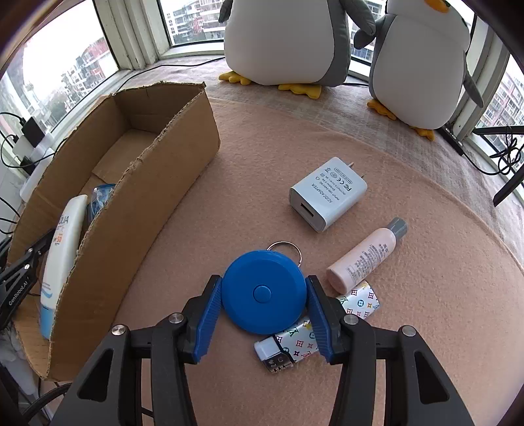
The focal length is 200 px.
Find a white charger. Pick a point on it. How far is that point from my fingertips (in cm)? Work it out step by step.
Where the fingertips would meet: at (264, 283), depth ≈ 12.9 cm
White charger: at (327, 193), depth ≈ 12.6 cm
Forward = object depth − fingertip depth = 12.6 − 12.9 = -0.3 cm
Right of the fingertips ≈ 4.1 cm
Down from the fingertips ≈ -5.9 cm
Straight-line distance = √(forward² + right² + down²) = √((-0.3)² + 4.1² + (-5.9)²) = 7.2 cm
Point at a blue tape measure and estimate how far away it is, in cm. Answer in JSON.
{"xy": [264, 291], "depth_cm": 10.8}
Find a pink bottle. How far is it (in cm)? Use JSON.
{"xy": [367, 255], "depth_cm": 11.1}
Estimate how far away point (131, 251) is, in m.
0.115
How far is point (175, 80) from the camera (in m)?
0.266
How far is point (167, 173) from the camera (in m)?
0.118
